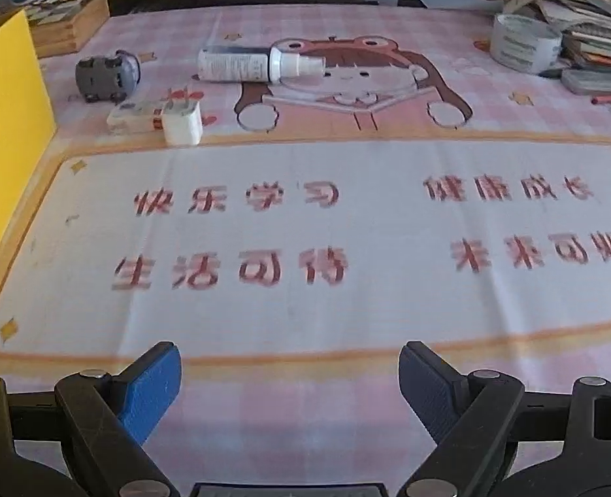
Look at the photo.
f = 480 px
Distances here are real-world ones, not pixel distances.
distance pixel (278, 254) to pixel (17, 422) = 21.0 cm
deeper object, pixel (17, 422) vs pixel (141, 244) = pixel (141, 244)
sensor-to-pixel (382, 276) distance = 26.6 cm
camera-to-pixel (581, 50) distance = 46.7 cm
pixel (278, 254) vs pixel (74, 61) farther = pixel (74, 61)
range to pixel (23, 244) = 28.2 cm
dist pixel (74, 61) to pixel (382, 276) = 45.3 cm
